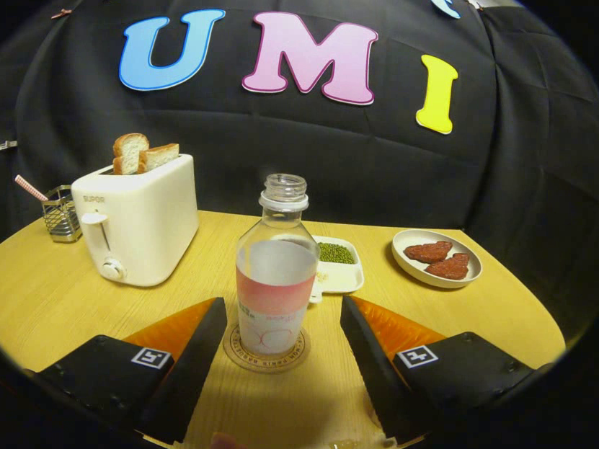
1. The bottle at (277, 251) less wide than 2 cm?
no
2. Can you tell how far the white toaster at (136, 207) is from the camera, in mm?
215 mm
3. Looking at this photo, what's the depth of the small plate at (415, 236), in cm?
46.2 cm
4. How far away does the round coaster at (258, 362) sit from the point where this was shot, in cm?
18.0 cm
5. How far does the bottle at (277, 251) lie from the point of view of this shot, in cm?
13.3 cm
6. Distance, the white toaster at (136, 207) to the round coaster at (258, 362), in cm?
22.1 cm
